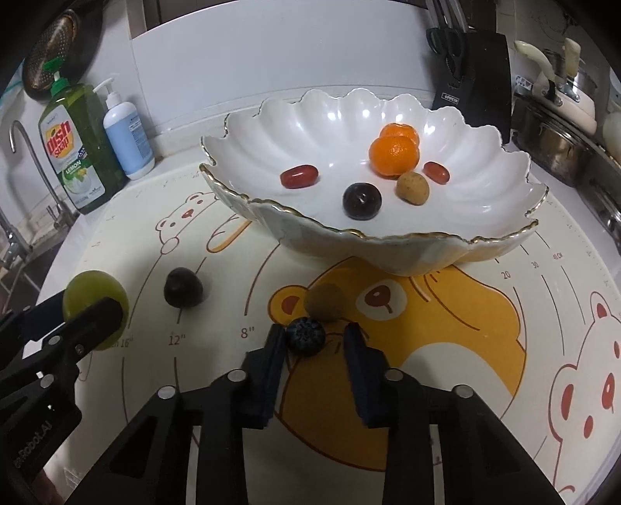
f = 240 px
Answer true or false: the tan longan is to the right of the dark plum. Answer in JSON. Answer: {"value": "true"}
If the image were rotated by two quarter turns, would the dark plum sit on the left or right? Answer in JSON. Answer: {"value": "right"}
